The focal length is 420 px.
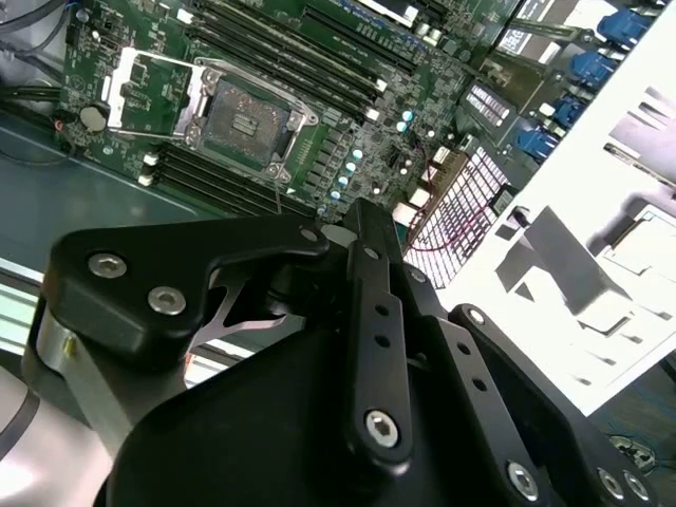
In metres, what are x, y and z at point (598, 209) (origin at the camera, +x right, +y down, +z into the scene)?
(0.241, -0.038, 0.381)

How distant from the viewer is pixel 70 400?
0.081 meters

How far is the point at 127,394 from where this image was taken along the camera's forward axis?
66mm

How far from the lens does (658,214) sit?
368 millimetres

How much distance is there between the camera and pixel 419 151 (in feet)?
1.123

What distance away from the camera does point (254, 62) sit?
1.030ft

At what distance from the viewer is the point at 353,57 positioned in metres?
0.310

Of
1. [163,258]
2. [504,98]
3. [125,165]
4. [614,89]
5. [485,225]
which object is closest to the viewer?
[163,258]

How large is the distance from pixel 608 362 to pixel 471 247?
0.388 metres

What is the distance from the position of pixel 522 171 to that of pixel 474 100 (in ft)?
0.309

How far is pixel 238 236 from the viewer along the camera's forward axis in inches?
3.87

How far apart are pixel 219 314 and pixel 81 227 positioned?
260 mm

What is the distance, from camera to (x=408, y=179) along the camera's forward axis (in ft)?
1.173

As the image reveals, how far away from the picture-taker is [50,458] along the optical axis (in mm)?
384

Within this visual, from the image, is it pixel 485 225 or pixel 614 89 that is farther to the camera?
pixel 485 225

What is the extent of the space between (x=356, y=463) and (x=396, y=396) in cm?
1.5

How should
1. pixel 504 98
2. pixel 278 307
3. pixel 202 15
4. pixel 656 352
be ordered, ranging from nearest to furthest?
pixel 278 307, pixel 504 98, pixel 202 15, pixel 656 352

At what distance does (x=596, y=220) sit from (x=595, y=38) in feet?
0.754

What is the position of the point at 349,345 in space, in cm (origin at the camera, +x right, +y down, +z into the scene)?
(0.2, 1.8, 7.8)

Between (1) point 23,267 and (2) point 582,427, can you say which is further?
(1) point 23,267

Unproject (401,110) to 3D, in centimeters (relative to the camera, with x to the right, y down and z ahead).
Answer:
(5.2, -11.1, 32.8)

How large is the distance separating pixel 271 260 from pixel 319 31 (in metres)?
0.257

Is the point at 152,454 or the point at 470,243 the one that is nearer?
the point at 152,454
